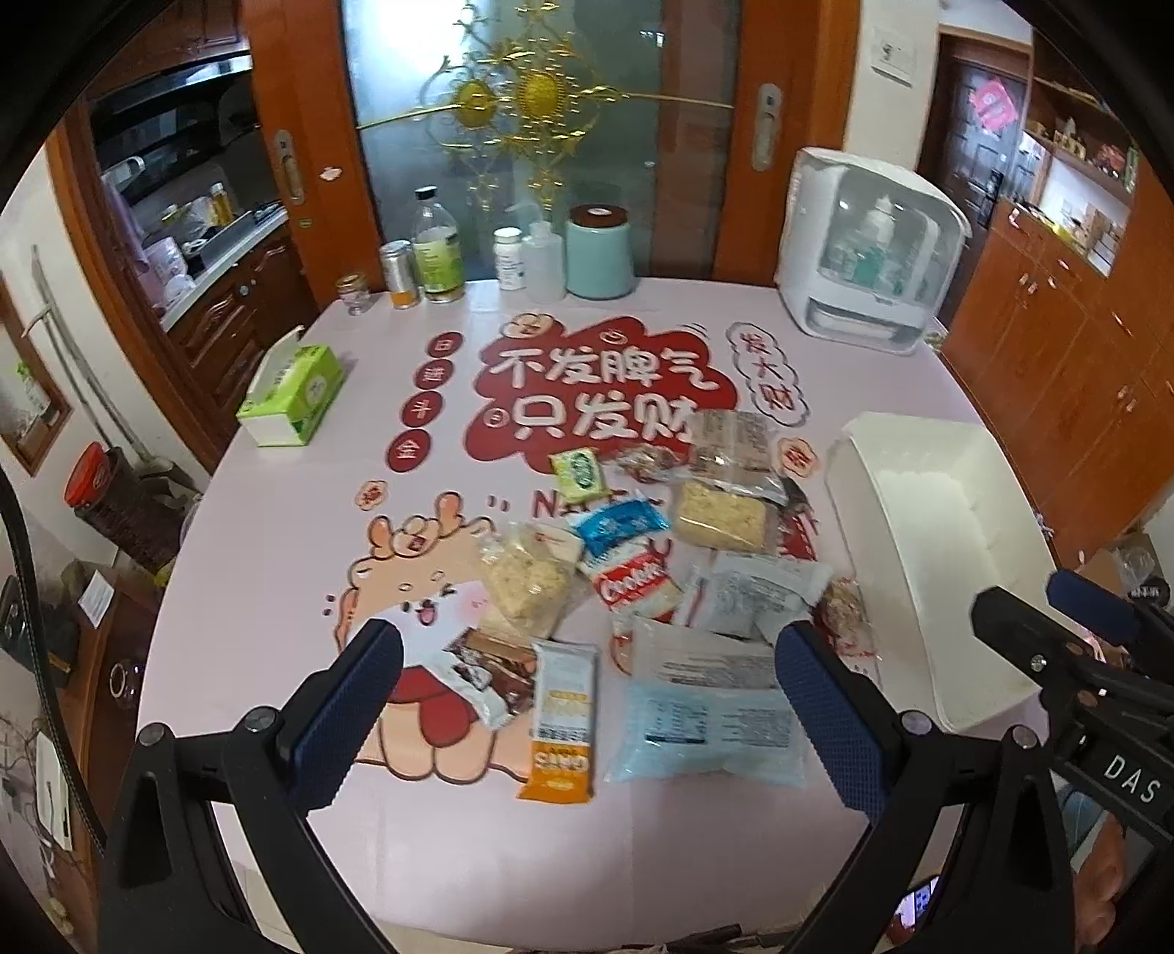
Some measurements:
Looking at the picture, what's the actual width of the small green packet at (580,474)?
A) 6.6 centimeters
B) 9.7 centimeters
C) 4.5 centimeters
C
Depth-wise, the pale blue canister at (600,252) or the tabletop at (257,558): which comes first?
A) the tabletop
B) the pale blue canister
A
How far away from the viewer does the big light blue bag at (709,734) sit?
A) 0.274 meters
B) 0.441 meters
A
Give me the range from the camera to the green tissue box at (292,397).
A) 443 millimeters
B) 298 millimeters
A
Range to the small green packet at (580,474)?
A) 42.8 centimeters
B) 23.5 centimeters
A
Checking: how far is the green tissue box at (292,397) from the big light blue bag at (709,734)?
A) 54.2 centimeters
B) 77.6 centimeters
A
